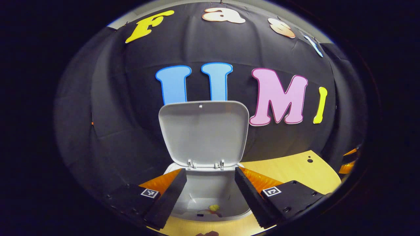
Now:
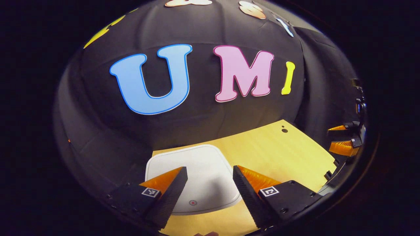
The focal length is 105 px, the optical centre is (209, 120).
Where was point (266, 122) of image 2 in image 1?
[294, 151]
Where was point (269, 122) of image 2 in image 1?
[297, 152]
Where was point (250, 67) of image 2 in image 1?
[285, 92]
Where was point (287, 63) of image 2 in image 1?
[320, 88]
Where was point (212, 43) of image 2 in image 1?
[250, 65]
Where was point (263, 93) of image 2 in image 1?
[296, 121]
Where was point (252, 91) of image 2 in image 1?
[285, 118]
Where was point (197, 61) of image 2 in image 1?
[236, 81]
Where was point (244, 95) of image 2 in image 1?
[277, 121]
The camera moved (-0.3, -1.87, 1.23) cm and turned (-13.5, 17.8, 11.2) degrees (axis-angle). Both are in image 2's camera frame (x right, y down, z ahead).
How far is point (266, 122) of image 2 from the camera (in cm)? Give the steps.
Match in image 1: (294, 151)
Lens distortion: too large to triangulate
Depth by eye ≈ 72.4 cm
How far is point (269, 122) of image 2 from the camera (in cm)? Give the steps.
Match in image 1: (297, 152)
Lens distortion: too large to triangulate
Depth by eye ≈ 73.7 cm
